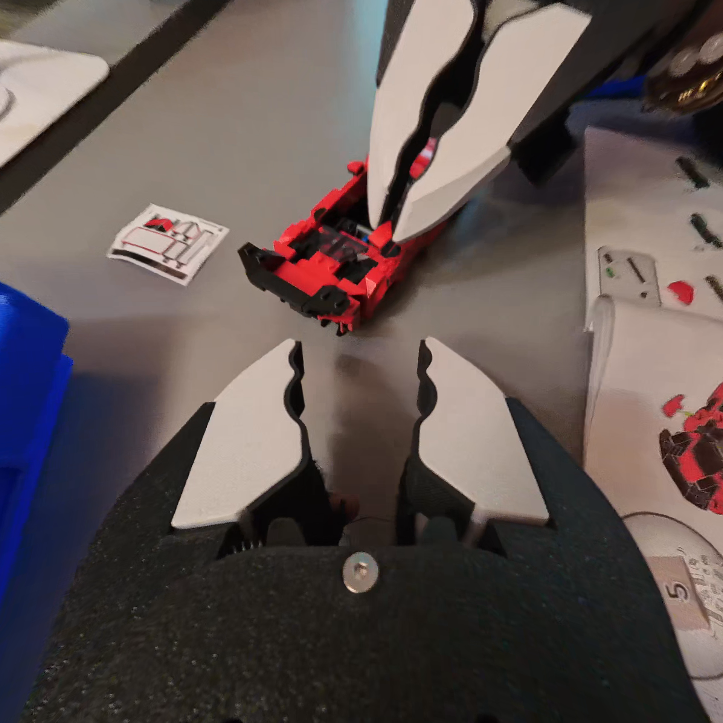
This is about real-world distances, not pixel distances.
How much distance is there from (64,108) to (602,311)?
44.5 centimetres

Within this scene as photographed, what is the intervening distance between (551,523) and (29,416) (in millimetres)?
185

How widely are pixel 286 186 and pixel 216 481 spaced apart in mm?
226

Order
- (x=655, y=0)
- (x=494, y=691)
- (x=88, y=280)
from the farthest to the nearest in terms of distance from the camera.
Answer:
1. (x=88, y=280)
2. (x=655, y=0)
3. (x=494, y=691)

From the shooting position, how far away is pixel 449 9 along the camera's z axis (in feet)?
0.373

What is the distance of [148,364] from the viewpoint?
0.173 metres

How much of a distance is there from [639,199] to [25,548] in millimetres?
413

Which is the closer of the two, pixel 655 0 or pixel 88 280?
pixel 655 0

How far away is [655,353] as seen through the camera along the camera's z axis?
0.490 feet

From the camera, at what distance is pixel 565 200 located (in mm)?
218

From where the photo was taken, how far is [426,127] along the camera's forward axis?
0.132m

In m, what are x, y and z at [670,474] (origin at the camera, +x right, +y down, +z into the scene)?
(0.143, 0.052, 0.141)

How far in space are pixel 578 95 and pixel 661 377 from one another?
130 millimetres

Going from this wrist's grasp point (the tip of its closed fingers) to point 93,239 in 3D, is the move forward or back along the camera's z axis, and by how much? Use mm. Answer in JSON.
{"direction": "forward", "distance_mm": 65}

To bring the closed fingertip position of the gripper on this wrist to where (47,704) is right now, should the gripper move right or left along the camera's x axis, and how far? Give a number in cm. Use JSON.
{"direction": "left", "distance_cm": 4.2}

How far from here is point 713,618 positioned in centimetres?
12.3

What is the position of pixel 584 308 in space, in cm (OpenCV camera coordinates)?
(13.5, -3.2, 18.3)

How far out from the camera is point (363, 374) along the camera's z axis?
16.9 centimetres

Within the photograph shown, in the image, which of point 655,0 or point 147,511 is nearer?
point 147,511

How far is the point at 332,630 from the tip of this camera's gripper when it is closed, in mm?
111

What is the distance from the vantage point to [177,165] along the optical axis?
238 mm

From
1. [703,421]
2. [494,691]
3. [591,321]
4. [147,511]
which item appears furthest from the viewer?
[591,321]

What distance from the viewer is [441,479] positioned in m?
0.068

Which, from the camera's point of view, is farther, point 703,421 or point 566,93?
point 703,421

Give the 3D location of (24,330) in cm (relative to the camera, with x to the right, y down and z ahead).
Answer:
(-13.7, -1.3, 12.4)

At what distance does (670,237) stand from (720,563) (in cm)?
19.2

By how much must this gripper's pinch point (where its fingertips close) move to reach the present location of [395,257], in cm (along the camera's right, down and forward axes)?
(1.9, -4.9, 2.3)
